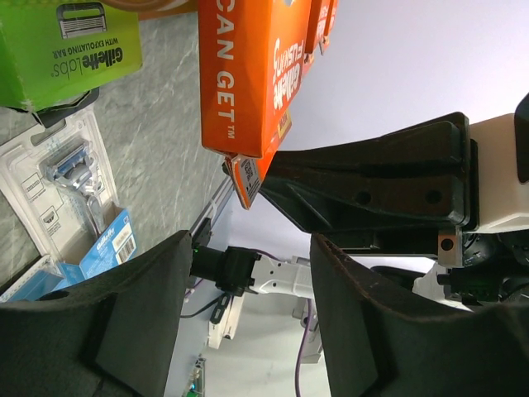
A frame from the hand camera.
**Question:** Along the line the hand is pointing, how far ahead of the fingertips does the lime-green razor box at (63,49) lie, in m? Roughly is fine.
**Answer:** 0.07 metres

**Question:** whats the distance to the orange pack at (252,40) from the gripper fingers
I need it in m. Roughly is fine.
**Answer:** 0.08 metres

**Question:** Looking at the image, how far left or right of the fingertips is the lime-green razor box at (63,49), in m? Roughly is fine.
**Answer:** Left by 0.09 metres

